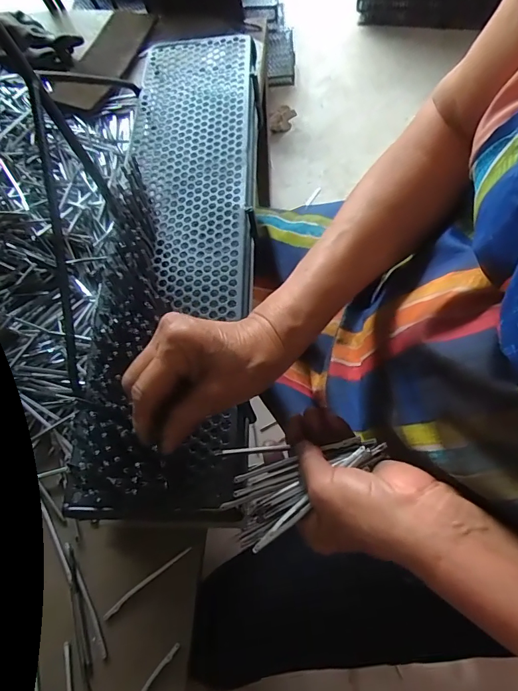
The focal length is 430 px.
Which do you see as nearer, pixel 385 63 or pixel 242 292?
pixel 242 292

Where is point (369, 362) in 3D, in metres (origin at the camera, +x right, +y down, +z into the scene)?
(0.098, 0.015, 0.379)

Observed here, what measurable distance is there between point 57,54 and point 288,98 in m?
0.820

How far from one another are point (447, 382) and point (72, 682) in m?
0.409

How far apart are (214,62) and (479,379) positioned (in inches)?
21.49

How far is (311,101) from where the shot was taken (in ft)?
4.416

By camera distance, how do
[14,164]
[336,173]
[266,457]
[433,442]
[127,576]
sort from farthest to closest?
1. [336,173]
2. [14,164]
3. [127,576]
4. [266,457]
5. [433,442]

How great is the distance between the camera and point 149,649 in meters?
0.382

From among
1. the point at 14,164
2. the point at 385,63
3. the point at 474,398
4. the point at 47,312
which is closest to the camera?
the point at 474,398

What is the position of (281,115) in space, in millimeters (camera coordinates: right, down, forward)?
(69, -695, 1287)

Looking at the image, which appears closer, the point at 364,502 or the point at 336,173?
the point at 364,502

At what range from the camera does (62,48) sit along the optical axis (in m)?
0.691

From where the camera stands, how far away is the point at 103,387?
35.5 centimetres

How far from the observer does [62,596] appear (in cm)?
40.2

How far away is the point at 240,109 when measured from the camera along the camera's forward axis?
1.713ft

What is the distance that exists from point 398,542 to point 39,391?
39.8 centimetres

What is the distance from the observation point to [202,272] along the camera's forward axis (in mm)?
434

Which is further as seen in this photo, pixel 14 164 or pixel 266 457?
pixel 14 164

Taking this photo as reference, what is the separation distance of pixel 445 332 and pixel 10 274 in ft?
1.599

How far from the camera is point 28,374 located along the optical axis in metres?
0.477

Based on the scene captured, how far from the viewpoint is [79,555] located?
1.364 feet

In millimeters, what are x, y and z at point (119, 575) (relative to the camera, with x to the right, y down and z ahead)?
(-134, 220, 408)

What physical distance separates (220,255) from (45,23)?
2.063 feet
